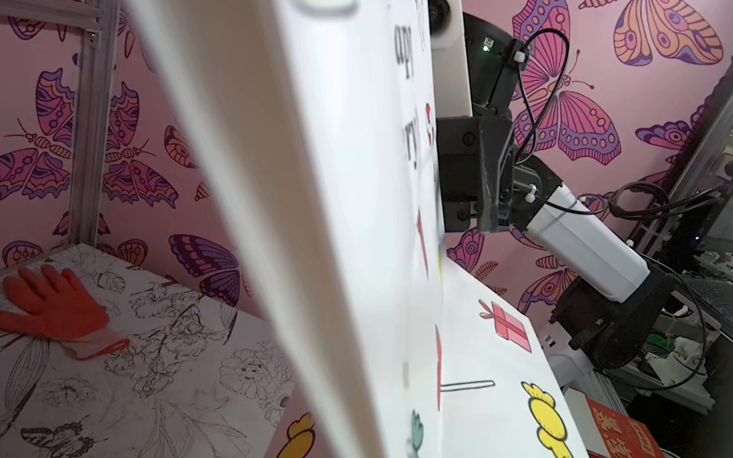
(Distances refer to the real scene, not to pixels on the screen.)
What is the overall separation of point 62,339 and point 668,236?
3.148ft

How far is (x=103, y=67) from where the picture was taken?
78.2cm

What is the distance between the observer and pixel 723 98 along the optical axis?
56.8cm

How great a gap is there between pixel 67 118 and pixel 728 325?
3.673 feet

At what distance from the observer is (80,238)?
88.8 centimetres

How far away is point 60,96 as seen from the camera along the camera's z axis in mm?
762

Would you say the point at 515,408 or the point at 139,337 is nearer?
the point at 515,408

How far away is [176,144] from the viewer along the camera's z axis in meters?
0.806

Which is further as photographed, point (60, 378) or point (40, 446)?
point (60, 378)

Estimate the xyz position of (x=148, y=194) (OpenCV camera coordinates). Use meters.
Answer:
(-0.414, -0.059, 0.852)

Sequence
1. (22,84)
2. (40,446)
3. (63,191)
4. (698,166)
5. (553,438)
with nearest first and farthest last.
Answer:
(553,438) < (40,446) < (698,166) < (22,84) < (63,191)

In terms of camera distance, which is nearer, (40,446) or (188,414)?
(40,446)

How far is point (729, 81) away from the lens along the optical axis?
1.853 feet

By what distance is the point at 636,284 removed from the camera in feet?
1.427

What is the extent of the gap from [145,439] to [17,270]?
1.258 feet

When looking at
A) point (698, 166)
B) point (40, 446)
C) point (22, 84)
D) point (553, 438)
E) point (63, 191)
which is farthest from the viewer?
point (63, 191)

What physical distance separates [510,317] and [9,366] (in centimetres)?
68.1

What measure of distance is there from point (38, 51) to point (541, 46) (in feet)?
2.542

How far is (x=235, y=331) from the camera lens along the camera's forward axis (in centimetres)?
78.2

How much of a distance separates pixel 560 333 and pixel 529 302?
0.885 feet

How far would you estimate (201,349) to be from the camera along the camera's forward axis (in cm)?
71.9

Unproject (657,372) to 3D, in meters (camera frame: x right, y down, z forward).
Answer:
(0.843, 0.390, 1.065)

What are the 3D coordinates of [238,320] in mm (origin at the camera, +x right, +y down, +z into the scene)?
(-240, 167, 805)
